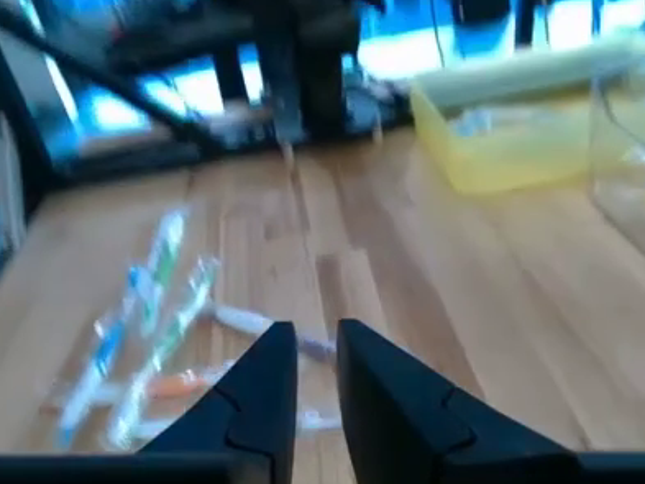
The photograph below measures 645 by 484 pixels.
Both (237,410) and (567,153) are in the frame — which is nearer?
(237,410)

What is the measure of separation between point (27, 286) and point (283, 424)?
49.2cm

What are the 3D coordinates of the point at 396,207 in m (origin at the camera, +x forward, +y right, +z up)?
(0.505, 0.068, 0.032)

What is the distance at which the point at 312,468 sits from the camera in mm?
297

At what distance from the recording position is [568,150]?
481 mm

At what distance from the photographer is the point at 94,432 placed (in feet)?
1.09

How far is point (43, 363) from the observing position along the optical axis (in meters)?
0.39

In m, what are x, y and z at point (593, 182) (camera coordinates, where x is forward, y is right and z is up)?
(0.480, 0.232, 0.051)

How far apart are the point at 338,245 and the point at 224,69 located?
1.986 feet

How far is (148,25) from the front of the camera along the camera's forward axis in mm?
902

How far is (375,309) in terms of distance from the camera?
0.40 meters

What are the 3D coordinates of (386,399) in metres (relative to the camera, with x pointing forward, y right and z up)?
(0.073, 0.009, -0.021)

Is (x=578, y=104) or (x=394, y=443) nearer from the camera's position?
(x=394, y=443)

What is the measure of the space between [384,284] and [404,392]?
34.9 cm

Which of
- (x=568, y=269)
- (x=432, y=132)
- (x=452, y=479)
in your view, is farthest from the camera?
(x=432, y=132)

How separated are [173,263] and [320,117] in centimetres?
25.9

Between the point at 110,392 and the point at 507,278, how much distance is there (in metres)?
0.30

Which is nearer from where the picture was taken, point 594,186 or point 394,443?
point 394,443

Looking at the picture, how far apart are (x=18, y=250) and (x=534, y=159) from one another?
20.14 inches

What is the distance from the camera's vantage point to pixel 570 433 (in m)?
0.30

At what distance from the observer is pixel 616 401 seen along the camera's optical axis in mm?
314

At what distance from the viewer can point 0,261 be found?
20.35 inches

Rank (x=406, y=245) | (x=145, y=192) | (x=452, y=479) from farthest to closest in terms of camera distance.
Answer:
(x=145, y=192) → (x=406, y=245) → (x=452, y=479)
